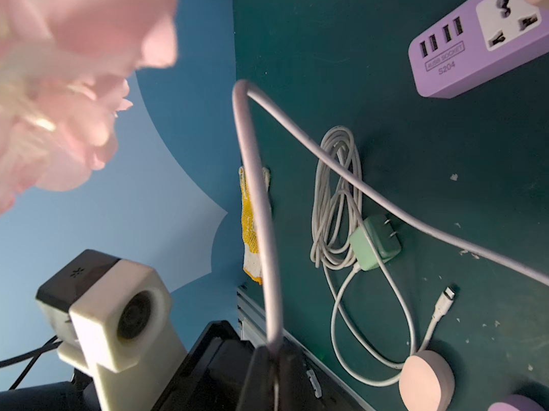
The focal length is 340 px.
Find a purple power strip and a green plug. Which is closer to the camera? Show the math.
Purple power strip: pixel (459, 63), depth ≈ 25.5 cm
Green plug: pixel (385, 240), depth ≈ 35.1 cm
Comparison: 25.5 < 35.1
Closer to the camera: purple power strip
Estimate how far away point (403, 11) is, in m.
0.333
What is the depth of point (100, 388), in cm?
14.3
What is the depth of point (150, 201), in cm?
71.5
